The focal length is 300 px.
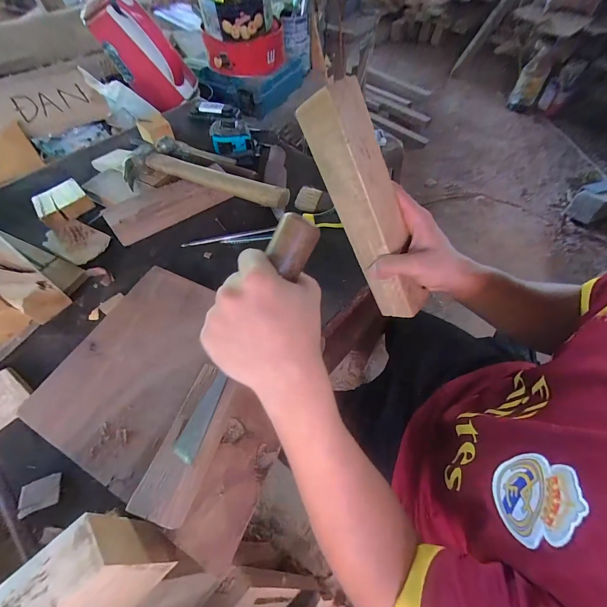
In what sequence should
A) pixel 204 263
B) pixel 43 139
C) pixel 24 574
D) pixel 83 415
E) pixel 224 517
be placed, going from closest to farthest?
pixel 24 574, pixel 224 517, pixel 83 415, pixel 204 263, pixel 43 139

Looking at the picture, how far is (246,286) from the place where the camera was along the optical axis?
198 mm

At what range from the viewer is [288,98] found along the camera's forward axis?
1.08 m

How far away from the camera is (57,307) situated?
36.8 centimetres

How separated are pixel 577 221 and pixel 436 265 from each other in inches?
74.34

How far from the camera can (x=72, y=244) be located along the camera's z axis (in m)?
0.43

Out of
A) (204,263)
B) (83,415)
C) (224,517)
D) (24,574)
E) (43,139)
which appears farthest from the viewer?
(43,139)

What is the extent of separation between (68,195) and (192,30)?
171.8 centimetres

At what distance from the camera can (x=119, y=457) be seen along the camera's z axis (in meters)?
0.29

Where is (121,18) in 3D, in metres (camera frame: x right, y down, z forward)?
(-0.349, -0.546, 0.583)

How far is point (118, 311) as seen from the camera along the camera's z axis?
373 mm

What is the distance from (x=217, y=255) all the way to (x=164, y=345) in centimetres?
16.1

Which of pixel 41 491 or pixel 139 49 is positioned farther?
pixel 139 49

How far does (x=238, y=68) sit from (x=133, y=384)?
786mm

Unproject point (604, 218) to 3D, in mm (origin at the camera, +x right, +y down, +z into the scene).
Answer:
(1571, -442, 1587)

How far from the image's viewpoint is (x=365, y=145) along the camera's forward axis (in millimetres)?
281

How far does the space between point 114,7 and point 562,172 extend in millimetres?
2741

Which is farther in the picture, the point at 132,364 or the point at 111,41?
the point at 111,41

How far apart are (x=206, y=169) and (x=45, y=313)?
0.28 meters

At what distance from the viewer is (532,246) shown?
4.942ft

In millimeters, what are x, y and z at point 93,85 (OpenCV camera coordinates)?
(-436, -453, 631)

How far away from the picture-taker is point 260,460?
291mm

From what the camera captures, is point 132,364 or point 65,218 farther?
point 65,218
